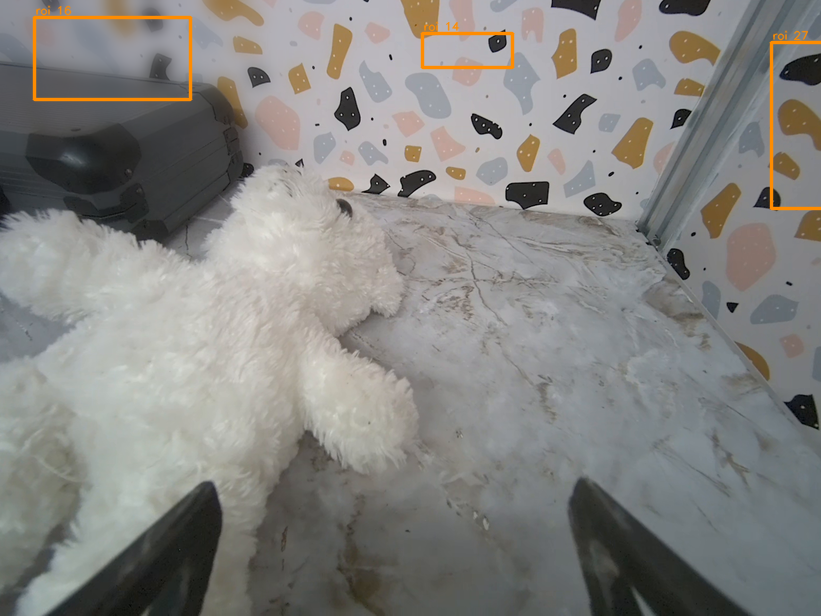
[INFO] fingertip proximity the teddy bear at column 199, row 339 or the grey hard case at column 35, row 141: the teddy bear
